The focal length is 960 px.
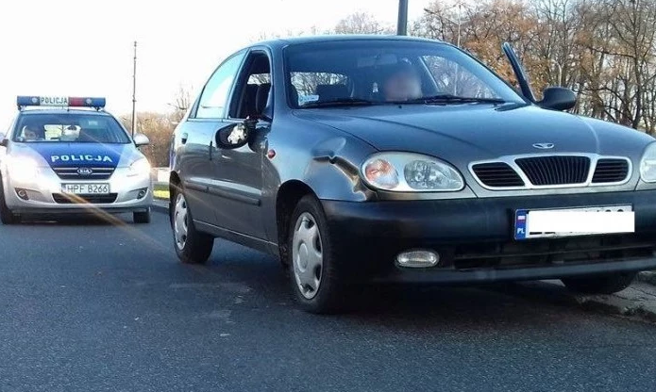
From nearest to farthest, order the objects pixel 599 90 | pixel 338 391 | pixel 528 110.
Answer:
pixel 338 391, pixel 528 110, pixel 599 90

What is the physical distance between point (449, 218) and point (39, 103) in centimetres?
1089

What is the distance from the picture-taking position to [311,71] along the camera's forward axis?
6068 millimetres

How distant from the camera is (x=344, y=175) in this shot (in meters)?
4.76

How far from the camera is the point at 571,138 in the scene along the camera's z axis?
483cm

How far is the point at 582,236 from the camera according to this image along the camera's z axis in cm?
466

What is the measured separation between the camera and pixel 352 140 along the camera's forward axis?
15.8 ft

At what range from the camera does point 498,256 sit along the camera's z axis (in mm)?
4589

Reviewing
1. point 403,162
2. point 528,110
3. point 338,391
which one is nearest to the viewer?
point 338,391

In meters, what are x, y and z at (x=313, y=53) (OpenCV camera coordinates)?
(-0.09, -0.93, 6.21)

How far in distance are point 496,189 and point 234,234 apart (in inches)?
92.8

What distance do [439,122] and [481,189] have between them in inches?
24.8

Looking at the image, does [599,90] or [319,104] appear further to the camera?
[599,90]

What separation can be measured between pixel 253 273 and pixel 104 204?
5234mm

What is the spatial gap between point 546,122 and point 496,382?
1.73 meters

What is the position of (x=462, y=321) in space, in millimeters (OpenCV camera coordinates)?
(721, 673, 5114)

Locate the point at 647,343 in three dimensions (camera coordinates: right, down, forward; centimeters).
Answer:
(153, 71, 456)

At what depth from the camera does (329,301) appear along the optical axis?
501 centimetres

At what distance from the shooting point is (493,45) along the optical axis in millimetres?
39115

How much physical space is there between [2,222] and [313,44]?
282 inches

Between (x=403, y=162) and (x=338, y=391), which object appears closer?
(x=338, y=391)

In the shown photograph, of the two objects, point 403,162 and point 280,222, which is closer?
point 403,162

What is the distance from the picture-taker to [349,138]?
4.85m
